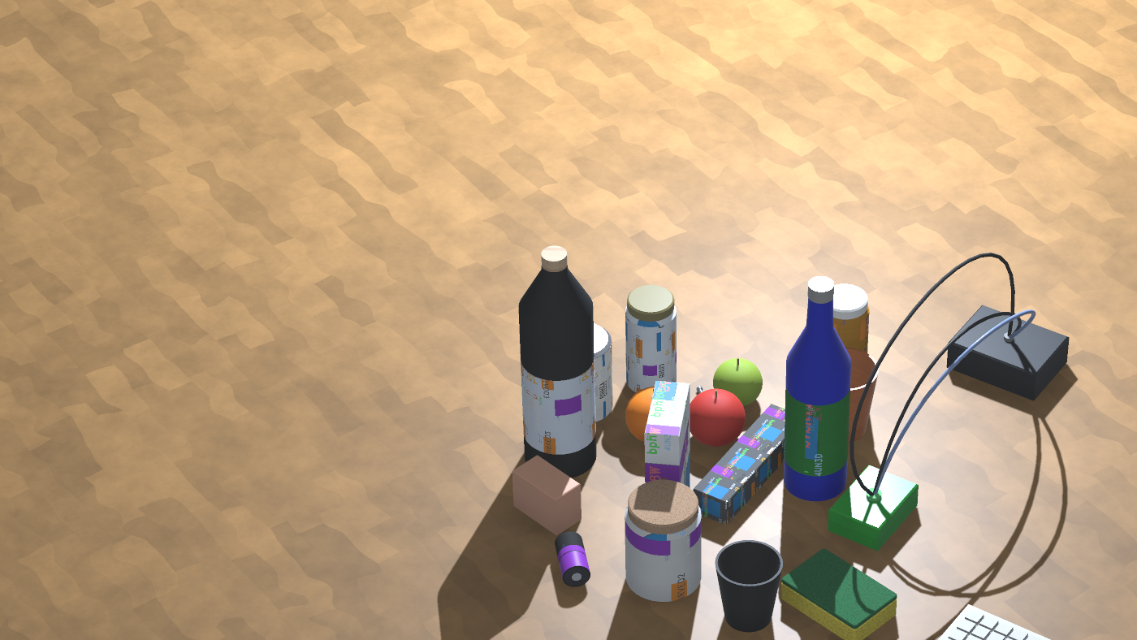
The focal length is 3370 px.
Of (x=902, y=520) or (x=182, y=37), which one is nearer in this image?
(x=902, y=520)

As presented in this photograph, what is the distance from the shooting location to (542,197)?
4.530m

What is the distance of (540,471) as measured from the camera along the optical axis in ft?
13.147

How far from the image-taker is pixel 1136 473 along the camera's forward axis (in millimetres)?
4067

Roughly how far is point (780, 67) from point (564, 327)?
94.9 centimetres

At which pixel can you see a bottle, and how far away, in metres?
[558,368], 3.974 metres

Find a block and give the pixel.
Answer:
[546,495]

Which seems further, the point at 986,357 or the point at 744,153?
the point at 744,153

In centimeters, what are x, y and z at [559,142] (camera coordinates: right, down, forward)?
(-1.2, -24.4, 462.9)

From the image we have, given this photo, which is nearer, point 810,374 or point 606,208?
point 810,374

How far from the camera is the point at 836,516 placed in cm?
397.6

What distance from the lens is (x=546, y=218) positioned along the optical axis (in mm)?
4493

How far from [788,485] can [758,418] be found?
0.101 meters

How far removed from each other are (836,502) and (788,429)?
0.341 ft

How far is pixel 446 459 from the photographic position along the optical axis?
411.7 centimetres

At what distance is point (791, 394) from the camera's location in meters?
3.961

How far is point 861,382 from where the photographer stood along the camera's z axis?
162.58 inches

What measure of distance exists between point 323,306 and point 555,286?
524 millimetres

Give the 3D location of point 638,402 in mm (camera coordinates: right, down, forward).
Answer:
(85, 100, 4098)
